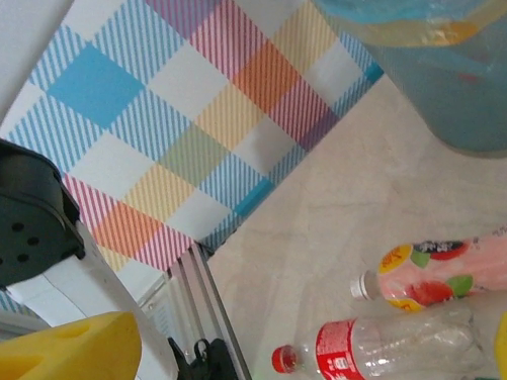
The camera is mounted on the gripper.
**Question:** Ignoring the half of the frame that the red-labelled bottle near (382, 350) is in, which half remains to look at, right or left?
**Answer:** left

**Question:** With a horizontal ruler's zero at the left edge of the photo, which has the larger reading, the pink bottle near (468, 268) or the red-labelled bottle near (382, 350)?
**Answer:** the pink bottle

